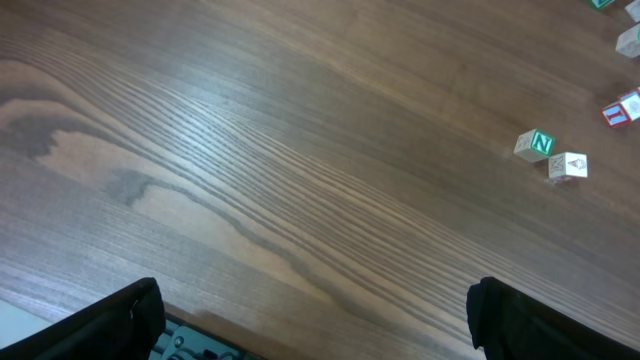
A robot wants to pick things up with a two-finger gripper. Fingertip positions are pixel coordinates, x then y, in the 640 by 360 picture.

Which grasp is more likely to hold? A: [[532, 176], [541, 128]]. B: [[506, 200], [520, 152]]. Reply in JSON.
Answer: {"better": "A", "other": "finger_hits_object"}

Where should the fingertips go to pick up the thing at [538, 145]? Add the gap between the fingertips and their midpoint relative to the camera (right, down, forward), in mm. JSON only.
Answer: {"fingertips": [[526, 174], [531, 123]], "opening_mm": 74, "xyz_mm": [279, -43, 433]}

